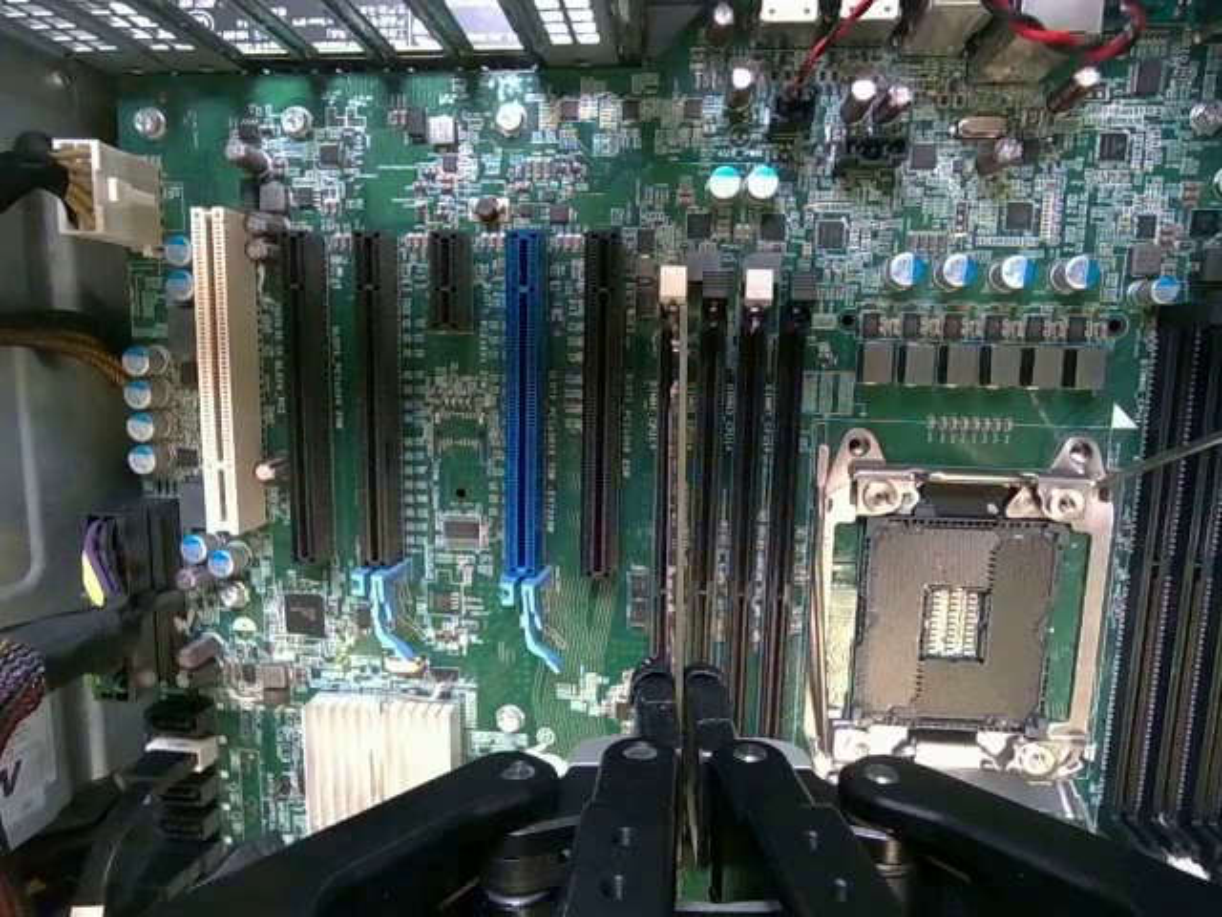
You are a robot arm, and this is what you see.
Q1. In a horizontally flipped copy of this image, which side of the ram would the empty processor socket be on, left or right?
Options: left | right
A1. left

Q2. Which direction, left or right, is a sideways-moving arm going if it passes over the ram before the empty processor socket?
Options: right | left
A2. right

